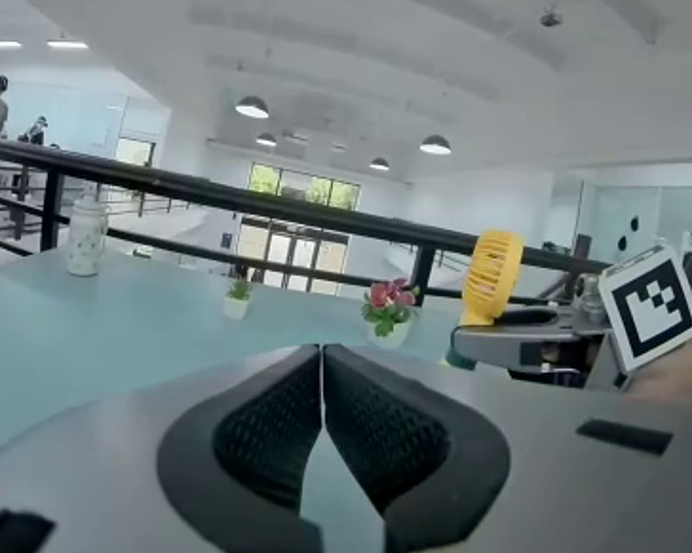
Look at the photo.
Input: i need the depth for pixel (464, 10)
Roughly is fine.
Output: About 8 feet
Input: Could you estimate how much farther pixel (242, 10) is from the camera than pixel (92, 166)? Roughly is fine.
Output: About 6 feet
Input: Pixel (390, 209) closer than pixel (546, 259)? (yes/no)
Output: No
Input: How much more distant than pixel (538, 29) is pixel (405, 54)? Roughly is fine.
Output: About 3 feet
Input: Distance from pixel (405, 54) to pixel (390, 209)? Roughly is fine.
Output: About 12 feet
